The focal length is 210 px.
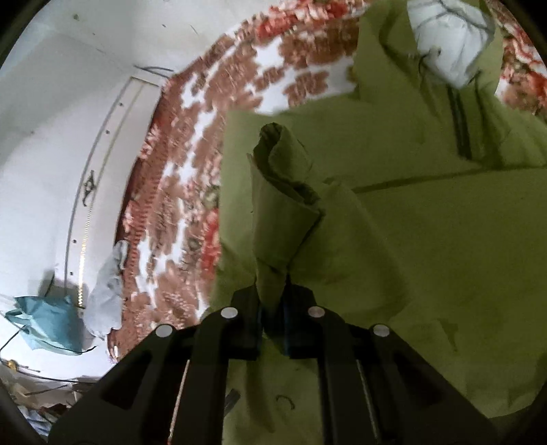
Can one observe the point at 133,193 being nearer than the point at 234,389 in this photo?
No

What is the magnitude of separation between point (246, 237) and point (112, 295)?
0.675 m

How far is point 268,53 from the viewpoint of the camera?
383 mm

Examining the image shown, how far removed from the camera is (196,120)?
0.511 m

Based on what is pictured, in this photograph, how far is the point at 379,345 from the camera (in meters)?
0.056

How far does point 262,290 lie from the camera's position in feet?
0.287

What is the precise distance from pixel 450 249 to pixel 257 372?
261 mm

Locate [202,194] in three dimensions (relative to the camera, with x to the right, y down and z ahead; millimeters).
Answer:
(-143, -58, 408)

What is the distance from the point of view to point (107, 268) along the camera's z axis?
60.5cm

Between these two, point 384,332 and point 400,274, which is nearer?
point 384,332

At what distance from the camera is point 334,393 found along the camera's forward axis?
1.59 inches

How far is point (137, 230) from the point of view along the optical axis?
59.9 centimetres

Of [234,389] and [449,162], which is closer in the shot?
[449,162]

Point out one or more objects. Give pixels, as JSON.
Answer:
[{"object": "green garment", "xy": [280, 191]}, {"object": "teal bag", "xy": [44, 322]}]

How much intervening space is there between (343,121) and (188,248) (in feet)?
1.167

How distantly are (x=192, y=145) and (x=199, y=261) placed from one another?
304mm

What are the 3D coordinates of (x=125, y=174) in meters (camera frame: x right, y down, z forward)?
(-0.637, -0.212, 0.727)

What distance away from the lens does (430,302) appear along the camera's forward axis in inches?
5.09
